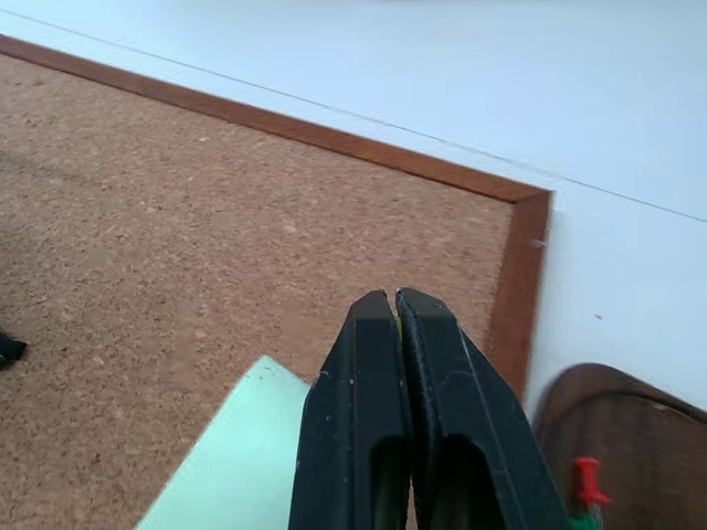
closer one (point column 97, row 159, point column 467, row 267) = point column 467, row 267
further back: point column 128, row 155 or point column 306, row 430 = point column 128, row 155
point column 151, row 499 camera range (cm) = 12.7
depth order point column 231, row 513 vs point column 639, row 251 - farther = point column 639, row 251
